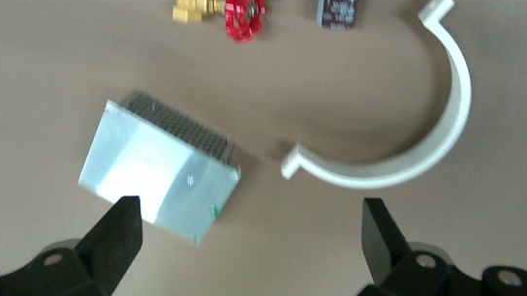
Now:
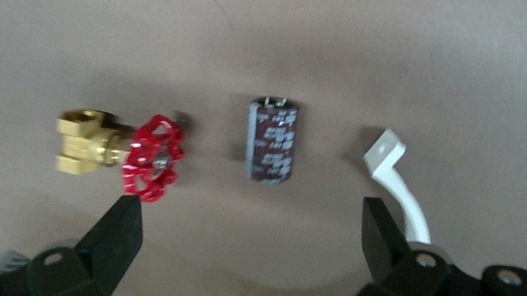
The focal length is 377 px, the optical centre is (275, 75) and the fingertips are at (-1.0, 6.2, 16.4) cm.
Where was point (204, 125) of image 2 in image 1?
out of view
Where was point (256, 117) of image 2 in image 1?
out of view
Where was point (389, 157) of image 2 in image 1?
[440, 8]
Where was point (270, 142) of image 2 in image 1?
out of view
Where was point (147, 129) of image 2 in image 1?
out of view
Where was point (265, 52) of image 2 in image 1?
out of view
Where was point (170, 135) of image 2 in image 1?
out of view
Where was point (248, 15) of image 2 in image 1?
out of view
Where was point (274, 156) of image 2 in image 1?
[341, 5]
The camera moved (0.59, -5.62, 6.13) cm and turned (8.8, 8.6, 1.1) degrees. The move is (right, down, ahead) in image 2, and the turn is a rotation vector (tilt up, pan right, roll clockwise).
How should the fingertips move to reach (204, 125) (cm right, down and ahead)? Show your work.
Same point in image 1: out of view, so can't triangulate
Depth by eye ≈ 24.6 cm
Right of the camera = (x − centre x) × depth / focal length = (204 − 275) × 24.6 / 377 = -4.6 cm
Down from the camera = (y − centre y) × depth / focal length = (125 − 75) × 24.6 / 377 = 3.3 cm
From the fingertips = (right, down, depth) − fingertips = (-4.6, 3.3, 24.6) − (-1.0, 6.2, 16.4) = (-3.6, -2.9, 8.2) cm
Between the fingers? no
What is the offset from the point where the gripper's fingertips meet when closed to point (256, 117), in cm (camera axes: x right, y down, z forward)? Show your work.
Same point in image 1: out of view, so can't triangulate
Depth by eye ≈ 21.9 cm
Right of the camera = (x − centre x) × depth / focal length = (256 − 275) × 21.9 / 377 = -1.1 cm
Down from the camera = (y − centre y) × depth / focal length = (117 − 75) × 21.9 / 377 = 2.4 cm
From the fingertips = (right, down, depth) − fingertips = (-1.1, 2.4, 21.9) − (-1.0, 6.2, 16.4) = (-0.1, -3.8, 5.5) cm
Between the fingers? no
